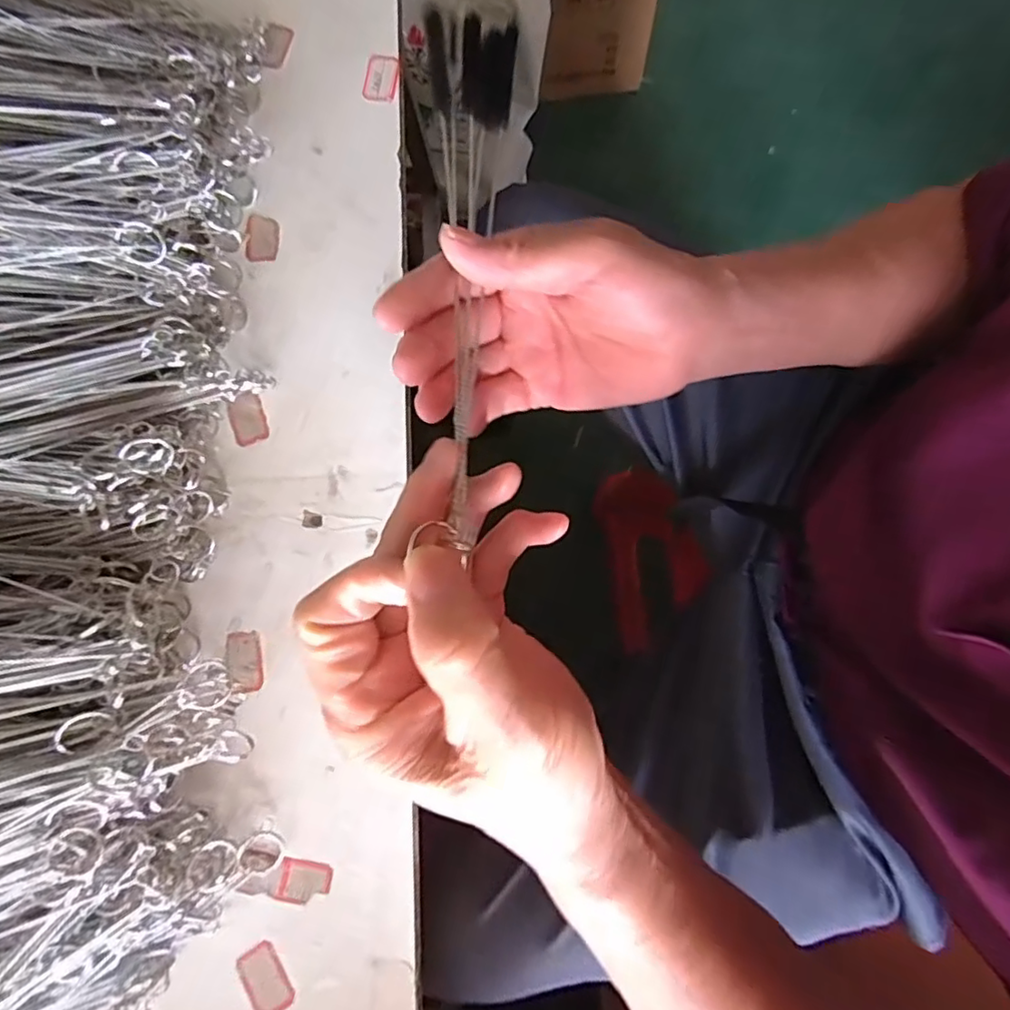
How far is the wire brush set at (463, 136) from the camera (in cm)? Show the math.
Opposite edges: (466, 12), (466, 549)
Actual size ≈ 24.4 cm
Size in the image = 549 - 12 = 537 px
Focal length ≈ 580 px
Distance = focal length × actual size / size in the image = 580 × 24.4 / 537 = 26.4 cm
